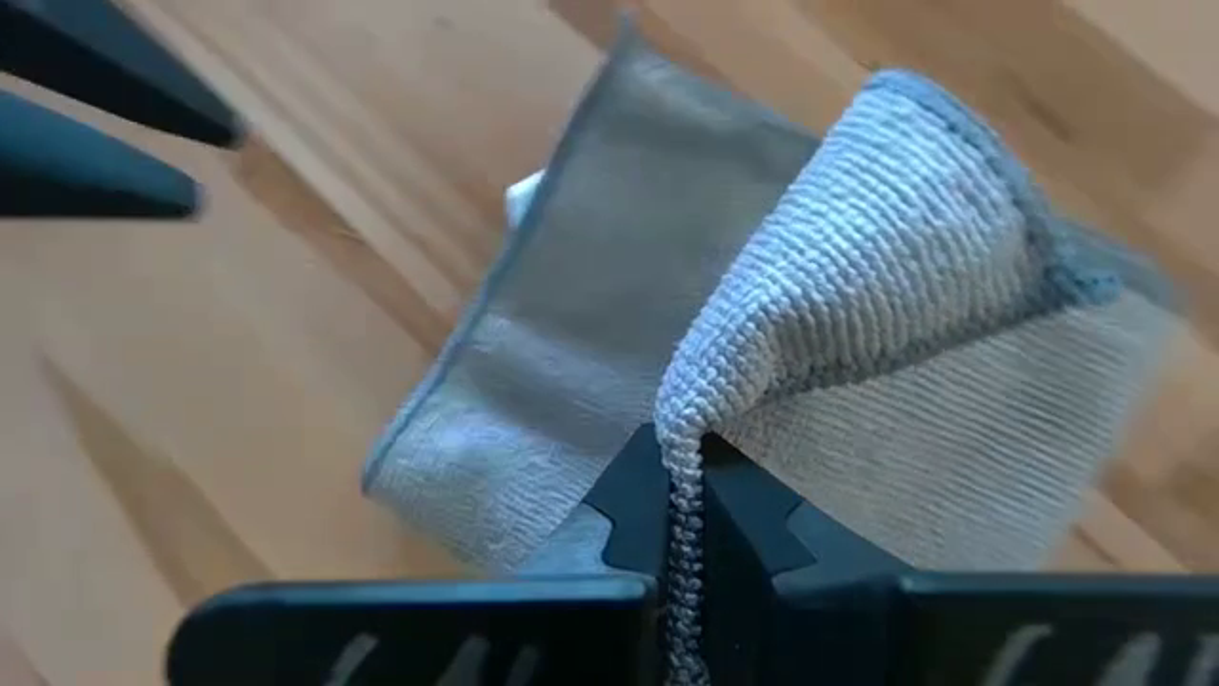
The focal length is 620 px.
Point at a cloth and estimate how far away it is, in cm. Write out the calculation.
Location: (945, 454)
Endpoints: (519, 230), (1048, 546)
Size in the image = sqrt((1048 - 519)^2 + (546 - 230)^2) = 616 px
True size: about 16.3 cm
Distance = focal length * true size / size in the image = 620 * 16.3 / 616 = 16.4 cm
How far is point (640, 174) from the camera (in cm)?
17.5
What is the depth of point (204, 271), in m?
0.194
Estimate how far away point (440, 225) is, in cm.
18.3
